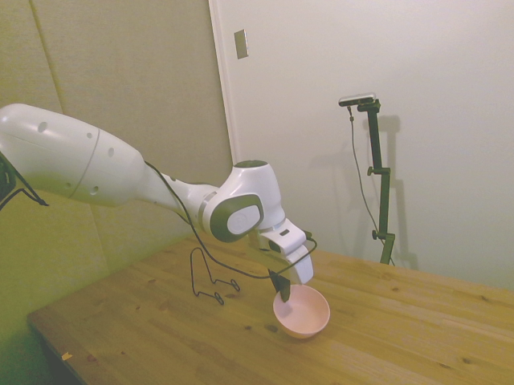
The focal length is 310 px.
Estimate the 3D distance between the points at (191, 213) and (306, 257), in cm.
24.2
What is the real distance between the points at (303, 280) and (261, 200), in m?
0.180
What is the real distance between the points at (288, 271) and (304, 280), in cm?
3.8
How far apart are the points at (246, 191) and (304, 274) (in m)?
0.205
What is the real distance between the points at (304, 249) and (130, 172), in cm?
35.7
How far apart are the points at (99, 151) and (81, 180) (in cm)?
4.4
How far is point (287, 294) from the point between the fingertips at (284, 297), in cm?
1.5
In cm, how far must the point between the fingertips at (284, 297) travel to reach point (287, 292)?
2.3
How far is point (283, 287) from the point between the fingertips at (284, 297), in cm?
4.5
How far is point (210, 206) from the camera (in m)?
0.560
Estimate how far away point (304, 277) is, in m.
0.624
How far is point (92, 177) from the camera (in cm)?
41.4
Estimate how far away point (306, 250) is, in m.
0.626
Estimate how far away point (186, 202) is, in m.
0.631
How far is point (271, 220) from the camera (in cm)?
62.6
